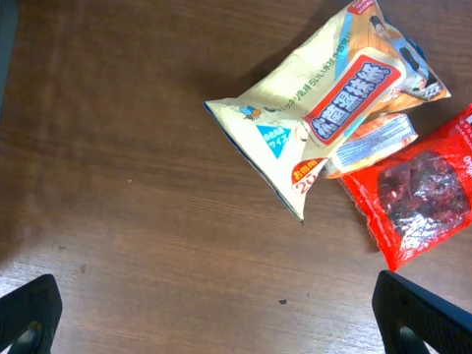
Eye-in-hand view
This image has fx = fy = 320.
Query: Which way should the end effector shift to line up with the yellow snack bag at pixel (357,74), left or right?
1) left 2) right
Result: 2
Query: Check the wrist cam and decide if the hand goes up or down to aim at the yellow snack bag at pixel (357,74).
1) up 2) down
Result: 1
Query: How far should the end effector advance along its axis to be level with the yellow snack bag at pixel (357,74)?
1) 12.6 inches 2) 4.1 inches 3) 6.0 inches 4) 8.7 inches
Result: 4
